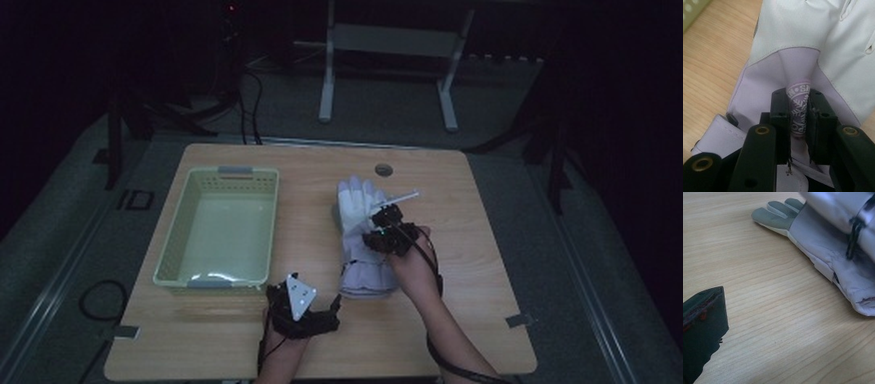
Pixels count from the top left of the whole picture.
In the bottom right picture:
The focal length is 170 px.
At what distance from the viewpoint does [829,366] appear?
0.385ft

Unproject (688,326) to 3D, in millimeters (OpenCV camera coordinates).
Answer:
(-31, 14, 63)

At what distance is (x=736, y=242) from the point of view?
0.790 ft

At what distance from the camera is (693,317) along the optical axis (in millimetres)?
65

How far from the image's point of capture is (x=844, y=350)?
12.5cm

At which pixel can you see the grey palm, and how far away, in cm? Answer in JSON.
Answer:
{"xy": [812, 235], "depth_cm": 19.2}

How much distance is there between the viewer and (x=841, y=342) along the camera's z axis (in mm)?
130

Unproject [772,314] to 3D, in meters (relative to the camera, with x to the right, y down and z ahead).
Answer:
(-0.006, 0.023, 0.152)

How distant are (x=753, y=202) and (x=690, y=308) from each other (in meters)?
0.340

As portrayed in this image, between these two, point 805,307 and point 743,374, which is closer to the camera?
point 743,374

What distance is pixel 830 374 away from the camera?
11.4 centimetres

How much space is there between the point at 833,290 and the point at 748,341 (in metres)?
0.092

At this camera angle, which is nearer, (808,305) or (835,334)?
(835,334)

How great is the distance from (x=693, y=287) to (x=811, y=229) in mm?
141

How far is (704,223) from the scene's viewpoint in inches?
11.28

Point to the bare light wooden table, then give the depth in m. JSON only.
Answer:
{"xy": [757, 284], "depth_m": 0.181}

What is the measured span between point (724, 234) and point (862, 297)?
210mm

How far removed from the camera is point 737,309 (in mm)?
158

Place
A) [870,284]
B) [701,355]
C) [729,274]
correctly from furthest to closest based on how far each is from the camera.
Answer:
1. [729,274]
2. [870,284]
3. [701,355]
